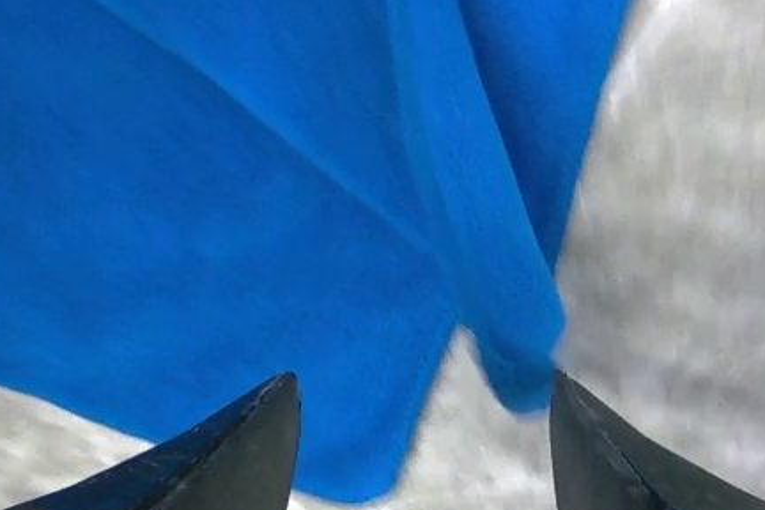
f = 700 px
Input: Distance between end-effector fingertips and the royal blue towel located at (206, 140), in cm? Leave out the unit.
Output: 12.3
